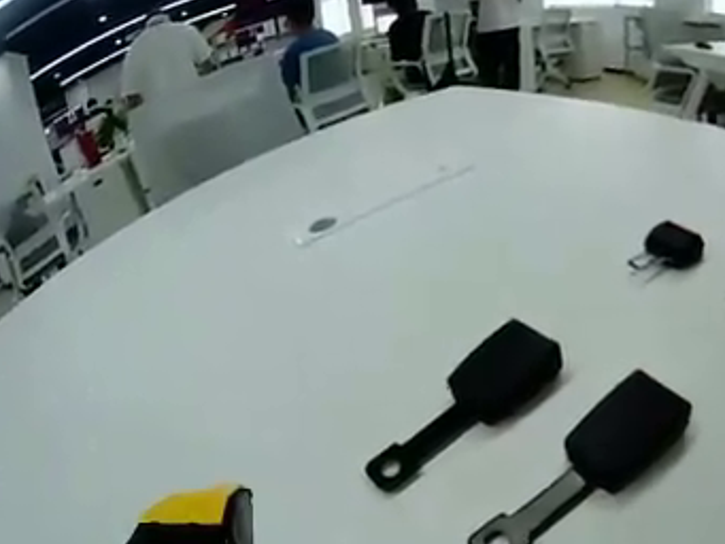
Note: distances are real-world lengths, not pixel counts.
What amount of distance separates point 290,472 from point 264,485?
2.2 cm

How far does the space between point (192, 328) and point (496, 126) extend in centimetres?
65.4

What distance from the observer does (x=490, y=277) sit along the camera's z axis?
1.383ft

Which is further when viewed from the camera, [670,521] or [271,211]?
[271,211]

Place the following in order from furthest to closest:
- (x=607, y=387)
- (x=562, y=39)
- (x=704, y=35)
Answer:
(x=562, y=39) → (x=704, y=35) → (x=607, y=387)

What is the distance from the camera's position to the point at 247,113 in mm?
1175

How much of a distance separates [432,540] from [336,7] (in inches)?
282.41

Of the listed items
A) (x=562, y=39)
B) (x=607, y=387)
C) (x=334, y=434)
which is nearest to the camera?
(x=607, y=387)

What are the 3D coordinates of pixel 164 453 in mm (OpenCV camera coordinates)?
(-186, 153, 352)

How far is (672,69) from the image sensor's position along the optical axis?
76.34 inches

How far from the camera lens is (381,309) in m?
0.43

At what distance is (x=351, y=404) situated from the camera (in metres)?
0.34

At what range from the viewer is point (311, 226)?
62.9 cm

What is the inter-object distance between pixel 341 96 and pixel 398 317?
2312 mm

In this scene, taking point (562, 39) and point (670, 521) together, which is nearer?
point (670, 521)

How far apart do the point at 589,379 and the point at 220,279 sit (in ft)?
1.52

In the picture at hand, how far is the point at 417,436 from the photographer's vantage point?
0.29 metres

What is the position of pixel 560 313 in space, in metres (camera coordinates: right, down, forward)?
(0.166, 0.036, 0.352)

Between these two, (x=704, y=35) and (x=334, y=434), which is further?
(x=704, y=35)

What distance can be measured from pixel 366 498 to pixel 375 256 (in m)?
0.29

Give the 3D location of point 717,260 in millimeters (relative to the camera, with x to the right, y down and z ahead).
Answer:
(340, -13, 338)

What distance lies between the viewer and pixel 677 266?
13.71 inches

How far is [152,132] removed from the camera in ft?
3.55
